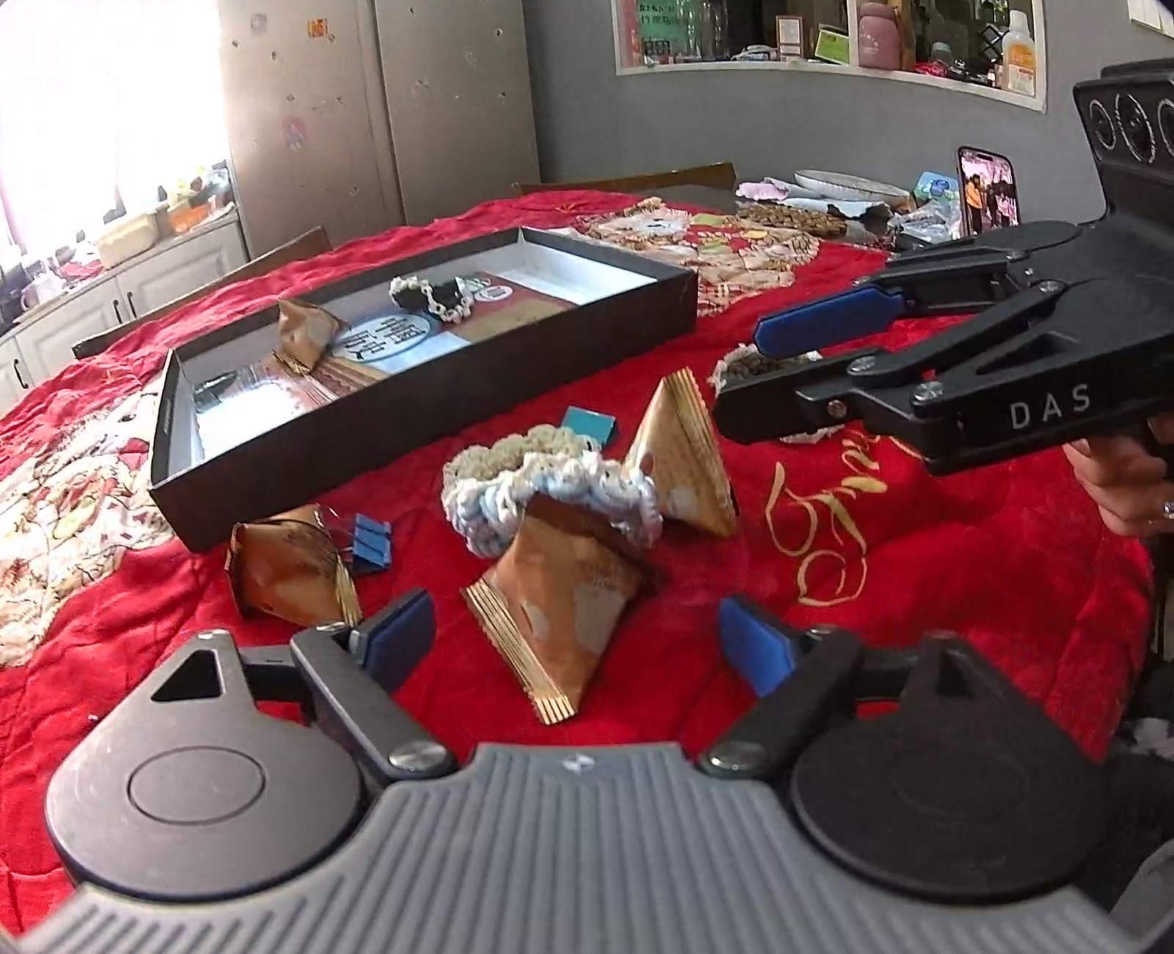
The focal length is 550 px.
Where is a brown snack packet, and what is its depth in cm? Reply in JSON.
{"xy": [552, 601], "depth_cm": 14.4}
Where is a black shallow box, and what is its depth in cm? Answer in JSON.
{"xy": [495, 365], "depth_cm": 26.1}
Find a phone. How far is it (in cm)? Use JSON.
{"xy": [988, 177], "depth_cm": 38.0}
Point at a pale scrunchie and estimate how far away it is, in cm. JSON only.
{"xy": [483, 508], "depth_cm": 15.1}
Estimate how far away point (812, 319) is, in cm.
18.4
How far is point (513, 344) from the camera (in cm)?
26.2
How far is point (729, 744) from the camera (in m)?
0.062
